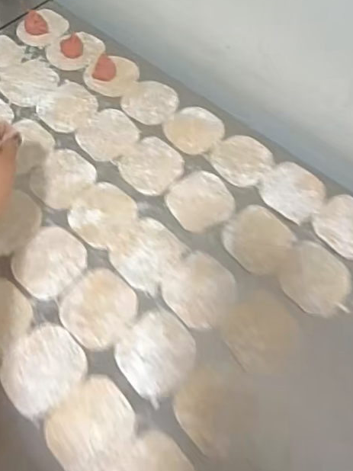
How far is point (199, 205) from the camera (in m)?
0.633
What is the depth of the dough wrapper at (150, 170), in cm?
65.8
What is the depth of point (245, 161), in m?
0.666
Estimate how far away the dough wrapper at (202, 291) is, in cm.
56.1
